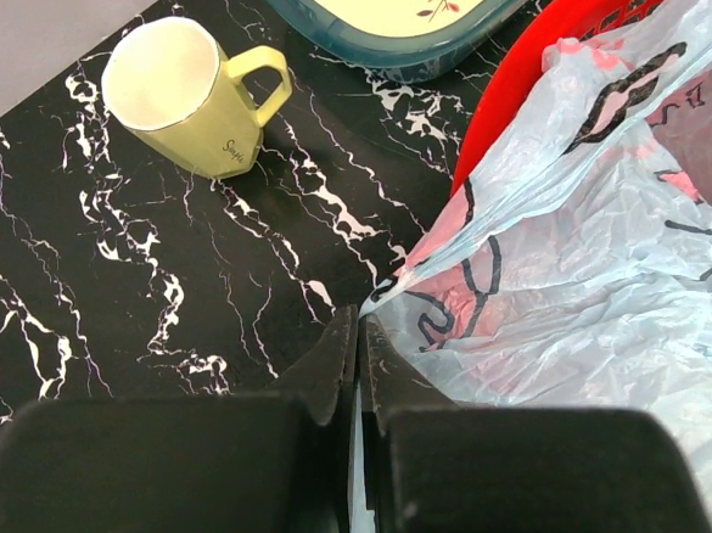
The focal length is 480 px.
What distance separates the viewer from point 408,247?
1.219 feet

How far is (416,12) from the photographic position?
1.282 ft

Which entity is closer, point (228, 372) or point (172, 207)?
point (228, 372)

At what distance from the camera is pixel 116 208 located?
1.394ft

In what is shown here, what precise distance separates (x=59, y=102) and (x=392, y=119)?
32.7 cm

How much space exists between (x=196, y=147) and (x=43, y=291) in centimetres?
21.4

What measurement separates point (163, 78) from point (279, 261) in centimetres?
15.7

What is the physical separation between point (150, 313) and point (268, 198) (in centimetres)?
13.7

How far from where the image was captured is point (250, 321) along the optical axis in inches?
15.04

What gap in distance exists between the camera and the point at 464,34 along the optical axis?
31.2 centimetres

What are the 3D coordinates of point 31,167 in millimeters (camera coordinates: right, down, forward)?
(-307, -94, 450)

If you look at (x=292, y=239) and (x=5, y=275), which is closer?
(x=292, y=239)

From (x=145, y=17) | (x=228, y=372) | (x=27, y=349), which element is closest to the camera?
(x=228, y=372)

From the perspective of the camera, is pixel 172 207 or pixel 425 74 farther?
pixel 172 207

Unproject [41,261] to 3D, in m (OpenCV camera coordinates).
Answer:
(-0.281, -0.005, 0.427)

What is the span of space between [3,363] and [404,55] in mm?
416

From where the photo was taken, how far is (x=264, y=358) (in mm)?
374

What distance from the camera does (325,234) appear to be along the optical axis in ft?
1.267

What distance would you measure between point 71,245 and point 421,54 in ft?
1.118

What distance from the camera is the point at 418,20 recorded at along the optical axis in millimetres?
388

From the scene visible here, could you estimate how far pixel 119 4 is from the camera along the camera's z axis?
449 millimetres

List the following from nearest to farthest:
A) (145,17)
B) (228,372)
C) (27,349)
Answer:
1. (228,372)
2. (27,349)
3. (145,17)

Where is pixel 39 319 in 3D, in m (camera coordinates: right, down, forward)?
(-0.275, 0.046, 0.415)
